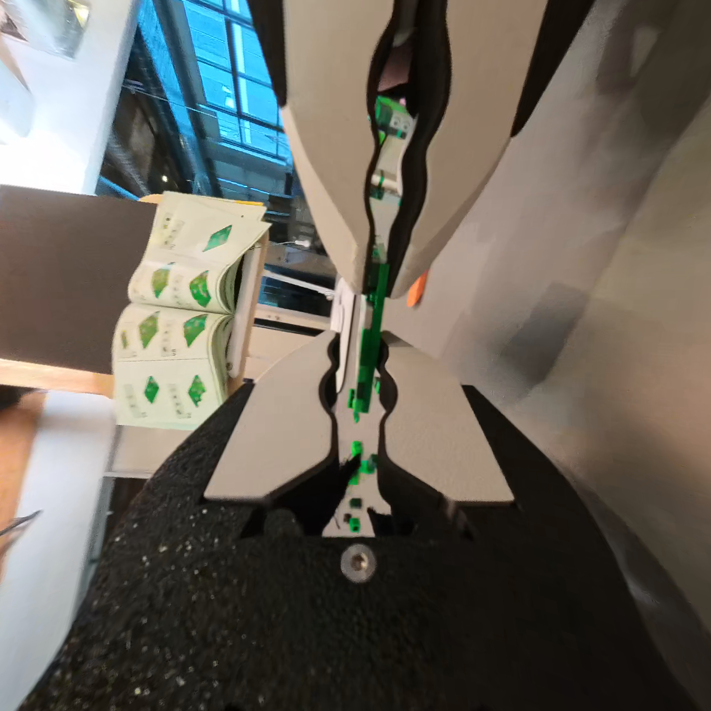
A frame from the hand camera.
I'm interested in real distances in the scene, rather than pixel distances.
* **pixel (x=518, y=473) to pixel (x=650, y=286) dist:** 2.8 inches
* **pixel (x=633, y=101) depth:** 4.1 inches
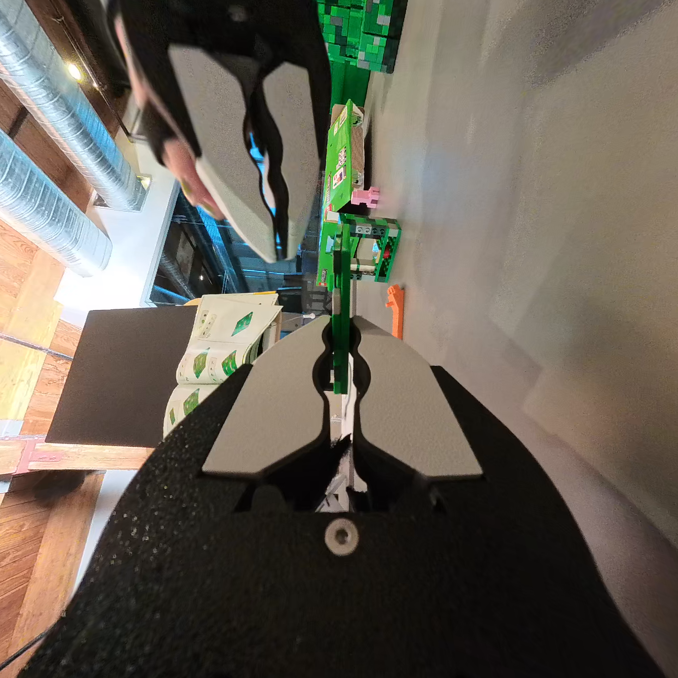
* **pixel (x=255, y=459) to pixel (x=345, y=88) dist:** 30.2 inches
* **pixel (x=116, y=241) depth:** 113.4 inches
